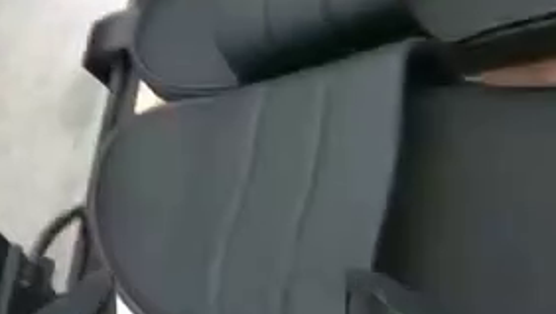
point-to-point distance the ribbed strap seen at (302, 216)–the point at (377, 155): 30mm
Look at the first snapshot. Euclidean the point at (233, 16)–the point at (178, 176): 66mm
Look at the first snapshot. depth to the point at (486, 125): 218mm
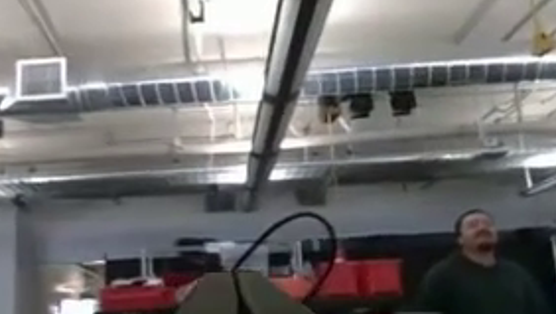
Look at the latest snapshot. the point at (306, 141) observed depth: 4680mm
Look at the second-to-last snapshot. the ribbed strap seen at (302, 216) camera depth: 207mm
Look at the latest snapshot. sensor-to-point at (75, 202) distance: 4697mm
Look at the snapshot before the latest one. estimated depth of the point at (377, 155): 199mm
